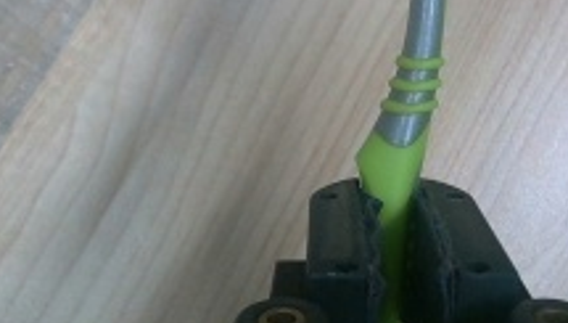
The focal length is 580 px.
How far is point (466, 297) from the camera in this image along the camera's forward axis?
75 millimetres

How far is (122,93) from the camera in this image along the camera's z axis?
0.573ft

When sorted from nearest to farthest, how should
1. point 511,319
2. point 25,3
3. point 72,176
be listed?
point 511,319 < point 25,3 < point 72,176

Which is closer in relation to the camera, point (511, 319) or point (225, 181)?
point (511, 319)

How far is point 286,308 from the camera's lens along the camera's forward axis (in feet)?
0.246

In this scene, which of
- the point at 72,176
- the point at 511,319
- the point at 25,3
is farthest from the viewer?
the point at 72,176

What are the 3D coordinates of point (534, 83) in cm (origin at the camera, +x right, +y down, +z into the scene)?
(7.5, -2.3, 16.9)

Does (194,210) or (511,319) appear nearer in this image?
(511,319)

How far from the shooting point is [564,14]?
17.1cm

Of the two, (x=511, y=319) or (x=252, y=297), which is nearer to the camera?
(x=511, y=319)

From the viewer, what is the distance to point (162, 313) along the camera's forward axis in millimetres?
165

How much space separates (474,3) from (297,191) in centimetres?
7.8

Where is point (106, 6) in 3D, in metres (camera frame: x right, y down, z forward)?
(-0.052, -0.045, 0.179)

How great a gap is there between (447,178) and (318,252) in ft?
0.308

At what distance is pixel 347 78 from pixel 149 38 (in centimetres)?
6.0

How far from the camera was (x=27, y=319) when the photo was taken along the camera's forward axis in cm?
16.7

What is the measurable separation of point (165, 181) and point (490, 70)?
0.102m

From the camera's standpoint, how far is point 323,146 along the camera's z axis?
169mm

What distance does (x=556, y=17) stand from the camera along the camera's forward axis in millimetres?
171

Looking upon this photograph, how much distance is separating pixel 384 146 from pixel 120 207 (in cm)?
9.8

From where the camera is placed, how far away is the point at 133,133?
0.173 m

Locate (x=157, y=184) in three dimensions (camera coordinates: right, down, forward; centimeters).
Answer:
(-3.6, 0.7, 17.0)

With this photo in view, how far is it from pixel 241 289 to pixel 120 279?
0.035 meters
